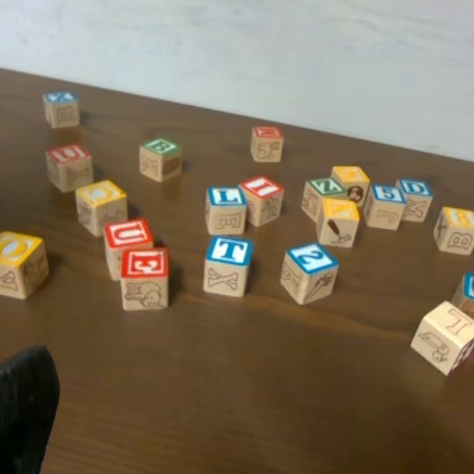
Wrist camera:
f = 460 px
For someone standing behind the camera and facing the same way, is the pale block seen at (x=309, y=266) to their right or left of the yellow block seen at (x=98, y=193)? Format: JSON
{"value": "right"}

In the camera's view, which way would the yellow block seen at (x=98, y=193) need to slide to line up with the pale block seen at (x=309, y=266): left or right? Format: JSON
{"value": "right"}

